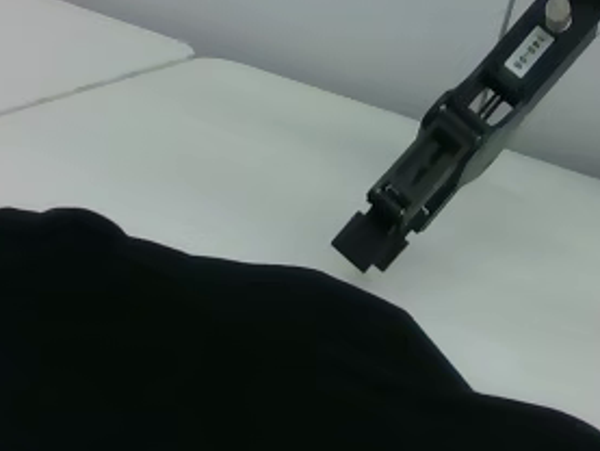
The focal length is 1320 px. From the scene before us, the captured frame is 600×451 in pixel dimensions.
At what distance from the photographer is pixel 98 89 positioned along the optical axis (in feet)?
2.488

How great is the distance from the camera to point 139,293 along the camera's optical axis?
0.498m

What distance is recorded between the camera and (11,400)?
418 mm

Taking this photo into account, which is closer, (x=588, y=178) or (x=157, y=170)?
(x=157, y=170)

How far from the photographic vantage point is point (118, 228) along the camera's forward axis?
21.38 inches

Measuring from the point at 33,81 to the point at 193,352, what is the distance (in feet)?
1.061

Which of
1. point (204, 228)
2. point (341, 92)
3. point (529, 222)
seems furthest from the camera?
point (341, 92)

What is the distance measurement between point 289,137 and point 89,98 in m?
0.116

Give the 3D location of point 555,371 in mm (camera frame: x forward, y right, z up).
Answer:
(546, 105, -60)

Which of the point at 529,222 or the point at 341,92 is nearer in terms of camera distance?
the point at 529,222

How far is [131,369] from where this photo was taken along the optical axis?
44.8 cm

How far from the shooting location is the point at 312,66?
0.881 meters

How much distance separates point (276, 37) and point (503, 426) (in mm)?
474

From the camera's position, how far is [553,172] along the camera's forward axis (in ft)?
2.697

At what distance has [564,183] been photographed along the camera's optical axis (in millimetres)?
806

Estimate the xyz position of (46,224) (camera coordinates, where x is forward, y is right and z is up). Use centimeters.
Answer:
(53.2, -10.2, 0.1)

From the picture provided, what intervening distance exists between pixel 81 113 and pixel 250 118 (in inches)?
4.34
